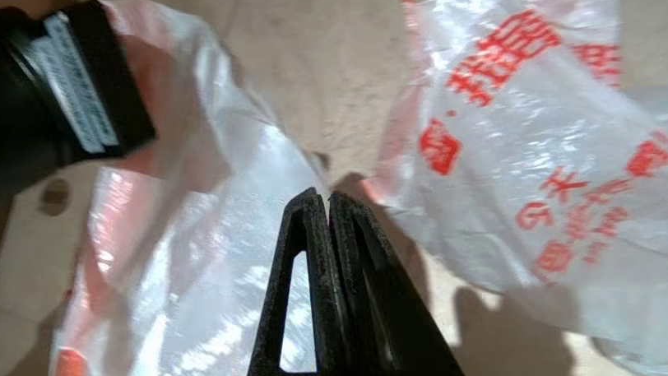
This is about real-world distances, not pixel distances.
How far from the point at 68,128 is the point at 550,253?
30.5 centimetres

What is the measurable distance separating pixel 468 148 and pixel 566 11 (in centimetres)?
10.4

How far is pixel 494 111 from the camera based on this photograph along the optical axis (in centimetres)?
34.0

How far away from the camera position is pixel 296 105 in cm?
64.0

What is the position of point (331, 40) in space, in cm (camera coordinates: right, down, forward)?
(-0.6, -17.3, 64.4)

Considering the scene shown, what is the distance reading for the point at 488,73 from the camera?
0.339 m

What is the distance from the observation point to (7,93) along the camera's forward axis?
0.160 metres

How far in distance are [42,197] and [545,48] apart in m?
0.703

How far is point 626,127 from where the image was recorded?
0.334 m

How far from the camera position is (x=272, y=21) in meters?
0.676

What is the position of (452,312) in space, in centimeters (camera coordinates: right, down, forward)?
(11.9, 12.7, 54.3)

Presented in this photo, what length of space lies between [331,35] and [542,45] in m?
0.341

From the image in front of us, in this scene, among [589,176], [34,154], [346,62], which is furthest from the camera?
[346,62]

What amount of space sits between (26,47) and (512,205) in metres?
0.291

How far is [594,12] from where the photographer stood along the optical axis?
0.356 meters

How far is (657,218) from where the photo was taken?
1.208 ft

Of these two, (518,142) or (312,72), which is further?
(312,72)

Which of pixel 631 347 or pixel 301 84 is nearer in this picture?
pixel 631 347

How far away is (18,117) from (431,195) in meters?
0.297

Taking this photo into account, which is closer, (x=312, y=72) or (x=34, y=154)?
(x=34, y=154)

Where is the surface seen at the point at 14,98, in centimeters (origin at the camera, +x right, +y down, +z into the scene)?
(-10.2, -2.9, 16.1)

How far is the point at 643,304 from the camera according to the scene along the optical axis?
0.383 metres

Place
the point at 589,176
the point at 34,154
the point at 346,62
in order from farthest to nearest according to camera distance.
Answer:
the point at 346,62 → the point at 589,176 → the point at 34,154
